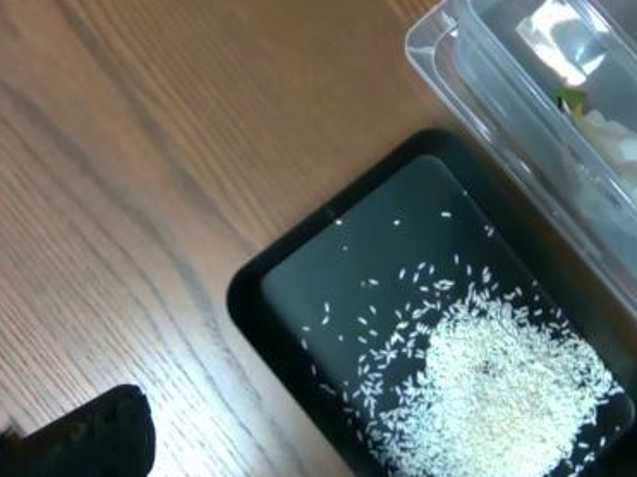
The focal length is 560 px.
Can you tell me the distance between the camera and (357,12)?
1.330 feet

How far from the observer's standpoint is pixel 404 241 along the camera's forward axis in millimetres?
392

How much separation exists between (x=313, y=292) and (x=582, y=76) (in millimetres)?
255

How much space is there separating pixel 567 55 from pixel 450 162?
4.80 inches

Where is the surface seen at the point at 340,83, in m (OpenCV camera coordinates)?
(0.017, -0.113, 0.403)

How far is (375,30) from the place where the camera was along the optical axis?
15.91 inches

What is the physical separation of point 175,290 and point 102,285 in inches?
1.95

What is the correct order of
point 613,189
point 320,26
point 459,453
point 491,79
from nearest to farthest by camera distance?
1. point 613,189
2. point 491,79
3. point 459,453
4. point 320,26

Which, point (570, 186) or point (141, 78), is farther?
point (141, 78)

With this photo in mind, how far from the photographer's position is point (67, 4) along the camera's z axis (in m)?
0.416

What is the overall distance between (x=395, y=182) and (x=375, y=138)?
3.6 centimetres

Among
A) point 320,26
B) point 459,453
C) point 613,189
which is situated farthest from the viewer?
point 320,26

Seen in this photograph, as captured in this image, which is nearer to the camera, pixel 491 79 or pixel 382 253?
pixel 491 79

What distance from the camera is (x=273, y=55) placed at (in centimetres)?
40.6

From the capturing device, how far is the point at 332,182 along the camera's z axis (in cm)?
39.9

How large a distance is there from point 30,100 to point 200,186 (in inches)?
5.21

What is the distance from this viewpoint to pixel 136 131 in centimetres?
40.8

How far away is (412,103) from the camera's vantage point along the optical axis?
1.312 feet

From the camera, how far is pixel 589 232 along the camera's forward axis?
0.382m

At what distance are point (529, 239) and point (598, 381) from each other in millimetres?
114

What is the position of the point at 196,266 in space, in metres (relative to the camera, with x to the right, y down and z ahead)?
(-0.082, 0.019, 0.401)

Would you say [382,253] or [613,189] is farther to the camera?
[382,253]

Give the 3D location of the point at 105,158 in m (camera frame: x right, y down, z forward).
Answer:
(-0.146, -0.056, 0.409)
